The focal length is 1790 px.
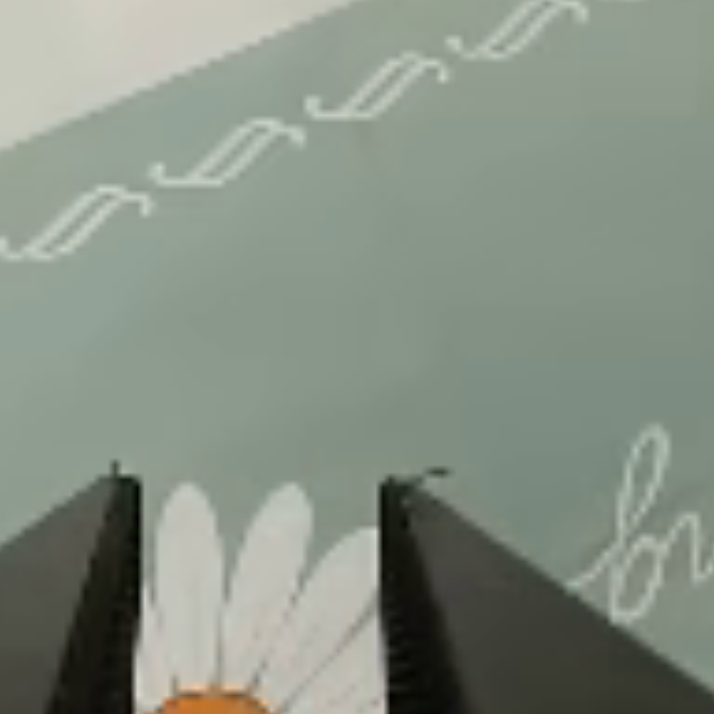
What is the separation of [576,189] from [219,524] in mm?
104

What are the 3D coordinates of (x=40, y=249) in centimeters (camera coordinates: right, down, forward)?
(-6.1, -2.1, 34.0)

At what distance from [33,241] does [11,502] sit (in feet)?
0.164

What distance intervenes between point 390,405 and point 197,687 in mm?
69

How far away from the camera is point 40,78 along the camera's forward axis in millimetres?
338

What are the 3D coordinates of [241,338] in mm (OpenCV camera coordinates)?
(-23, -4, 355)

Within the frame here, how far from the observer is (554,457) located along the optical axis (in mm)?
381

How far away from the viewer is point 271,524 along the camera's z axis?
359 mm

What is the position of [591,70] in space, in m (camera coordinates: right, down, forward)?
(0.050, -0.061, 0.380)

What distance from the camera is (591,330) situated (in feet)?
1.255

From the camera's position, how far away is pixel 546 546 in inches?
15.01

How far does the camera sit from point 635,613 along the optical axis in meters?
0.390

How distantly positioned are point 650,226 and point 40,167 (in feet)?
0.435

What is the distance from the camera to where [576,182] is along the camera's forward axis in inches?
14.95

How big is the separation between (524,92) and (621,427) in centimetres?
7.5

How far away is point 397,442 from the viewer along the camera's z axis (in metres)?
0.368

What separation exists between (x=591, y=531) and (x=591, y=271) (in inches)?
2.18

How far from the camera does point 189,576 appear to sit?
35.4cm
